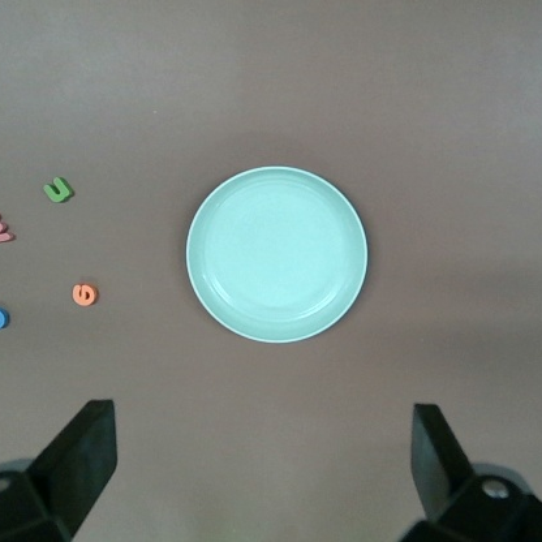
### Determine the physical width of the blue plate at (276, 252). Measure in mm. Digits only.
198

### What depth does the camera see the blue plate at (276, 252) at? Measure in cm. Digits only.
57.4

